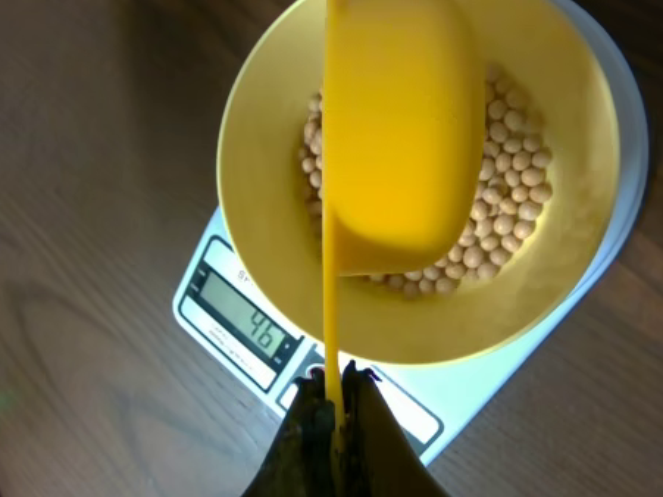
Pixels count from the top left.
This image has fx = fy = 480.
the spot at pixel column 488, row 443 z distance from camera: 8.7 in.
the spot at pixel column 344, row 74 or the spot at pixel column 434, row 306 nearer camera: The spot at pixel column 344, row 74.
farther object (the spot at pixel column 77, row 247 | the spot at pixel column 247, row 140): The spot at pixel column 77, row 247.
camera depth of the spot at pixel column 496, row 312: 5.9 in.
estimated 3D distance, the spot at pixel column 434, row 306 to the spot at pixel column 77, row 247: 9.5 in.
the spot at pixel column 91, row 175 depth estimate: 11.5 in.
